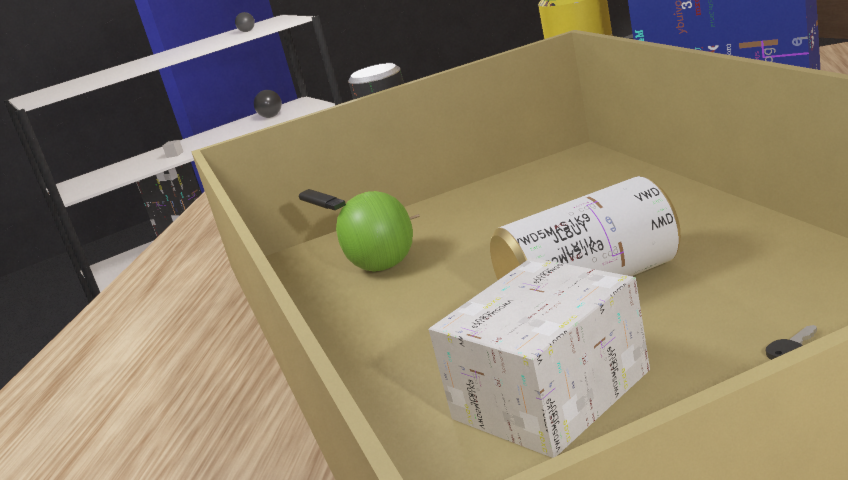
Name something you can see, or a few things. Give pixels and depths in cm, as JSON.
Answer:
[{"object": "box", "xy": [542, 353], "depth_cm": 46.7}, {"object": "key", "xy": [789, 343], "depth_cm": 52.8}]

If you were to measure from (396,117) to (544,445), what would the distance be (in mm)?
455

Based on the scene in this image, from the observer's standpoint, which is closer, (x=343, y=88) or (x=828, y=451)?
(x=828, y=451)

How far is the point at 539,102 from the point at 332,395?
604mm

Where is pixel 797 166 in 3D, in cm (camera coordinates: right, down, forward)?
(27.3, -5.4, 65.8)

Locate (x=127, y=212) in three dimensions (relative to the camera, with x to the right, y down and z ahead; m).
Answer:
(-1.320, -0.122, 4.012)

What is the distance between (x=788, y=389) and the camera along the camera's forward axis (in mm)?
321

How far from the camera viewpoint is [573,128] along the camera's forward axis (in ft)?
3.087

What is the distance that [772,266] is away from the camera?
2.043ft

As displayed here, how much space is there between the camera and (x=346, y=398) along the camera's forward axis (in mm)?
367

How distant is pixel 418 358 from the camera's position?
619mm

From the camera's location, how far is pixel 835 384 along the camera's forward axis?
0.329 m

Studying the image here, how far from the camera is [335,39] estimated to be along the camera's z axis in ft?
14.154

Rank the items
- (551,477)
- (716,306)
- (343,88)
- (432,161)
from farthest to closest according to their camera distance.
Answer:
(343,88) → (432,161) → (716,306) → (551,477)

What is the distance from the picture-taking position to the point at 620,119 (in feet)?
2.874

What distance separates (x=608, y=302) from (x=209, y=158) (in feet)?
1.468

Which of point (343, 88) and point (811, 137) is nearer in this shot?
point (811, 137)

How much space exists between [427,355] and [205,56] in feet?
6.817
